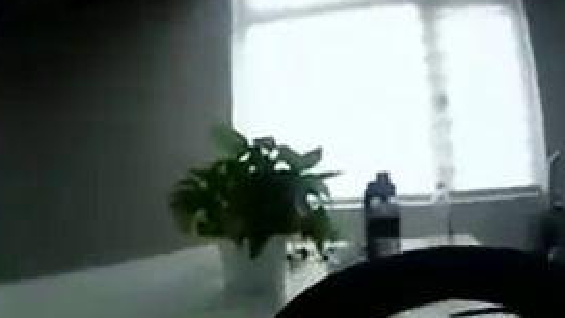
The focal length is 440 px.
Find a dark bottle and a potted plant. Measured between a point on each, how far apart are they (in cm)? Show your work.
Dark bottle: at (383, 215), depth ≈ 83.9 cm
Potted plant: at (254, 204), depth ≈ 89.0 cm
Gap in the image plane ≈ 25.5 cm
Depth gap = 89.0 − 83.9 = 5.1 cm
Straight-line distance = √(gap in the image plane² + depth gap²) = √(25.5² + 5.1²) = 26.0 cm
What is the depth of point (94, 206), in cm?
277.8
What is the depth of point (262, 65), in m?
2.53
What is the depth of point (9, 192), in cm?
308.0
